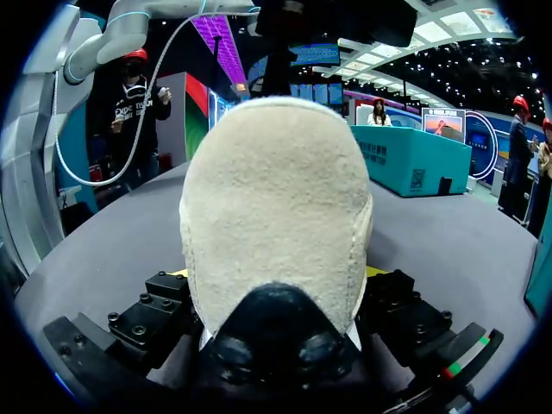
Say the depth of pixel [187, 98].
I'd estimate 156.1 in.
Please tell me the depth of pixel [317, 259] as seen from the camera.
The camera is 2.0 in from pixel [317, 259].
Give me the depth of pixel [156, 227].
Its depth is about 8.2 in.
